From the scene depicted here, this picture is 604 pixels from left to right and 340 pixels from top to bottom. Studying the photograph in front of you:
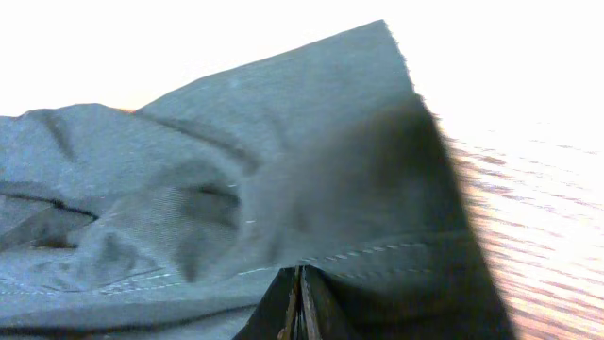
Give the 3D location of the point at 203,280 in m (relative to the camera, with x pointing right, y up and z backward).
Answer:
(-0.035, -0.040, -0.110)

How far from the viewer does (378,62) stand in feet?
0.318

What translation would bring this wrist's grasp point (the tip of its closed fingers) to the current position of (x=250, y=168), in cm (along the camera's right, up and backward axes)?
(-1.7, 3.5, -1.5)

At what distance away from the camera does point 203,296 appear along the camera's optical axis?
112mm

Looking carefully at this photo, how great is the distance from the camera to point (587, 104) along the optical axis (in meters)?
0.081

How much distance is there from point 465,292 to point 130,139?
13.4 cm

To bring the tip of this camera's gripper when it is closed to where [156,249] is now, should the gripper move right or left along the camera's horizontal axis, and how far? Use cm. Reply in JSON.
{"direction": "left", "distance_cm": 5.4}

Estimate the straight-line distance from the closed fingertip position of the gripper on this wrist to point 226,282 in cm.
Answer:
3.0

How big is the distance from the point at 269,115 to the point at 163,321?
92mm

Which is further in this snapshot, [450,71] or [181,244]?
[181,244]

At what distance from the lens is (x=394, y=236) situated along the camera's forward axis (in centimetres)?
9.1

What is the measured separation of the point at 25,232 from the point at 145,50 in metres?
0.107

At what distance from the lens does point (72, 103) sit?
0.493 feet

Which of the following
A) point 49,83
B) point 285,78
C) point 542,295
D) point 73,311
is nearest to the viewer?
point 542,295

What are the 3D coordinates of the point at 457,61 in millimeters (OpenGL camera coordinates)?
(48, 32, -92)

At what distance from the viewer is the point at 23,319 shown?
14.6 cm

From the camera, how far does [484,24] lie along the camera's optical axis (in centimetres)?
9.0

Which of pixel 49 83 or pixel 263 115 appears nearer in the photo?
pixel 263 115

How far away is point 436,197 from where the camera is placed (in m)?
0.090

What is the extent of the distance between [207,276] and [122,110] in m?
0.084

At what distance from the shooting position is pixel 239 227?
109 millimetres

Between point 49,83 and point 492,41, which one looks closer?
point 492,41

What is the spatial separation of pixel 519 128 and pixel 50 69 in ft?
0.682

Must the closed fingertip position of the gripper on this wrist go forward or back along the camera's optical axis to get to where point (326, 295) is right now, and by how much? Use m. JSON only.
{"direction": "back", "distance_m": 0.024}

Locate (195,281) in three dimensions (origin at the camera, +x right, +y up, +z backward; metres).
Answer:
(-0.038, -0.041, -0.111)

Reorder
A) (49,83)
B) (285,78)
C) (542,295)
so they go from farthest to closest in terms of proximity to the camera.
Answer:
(49,83) → (285,78) → (542,295)

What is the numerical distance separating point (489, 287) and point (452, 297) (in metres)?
0.010
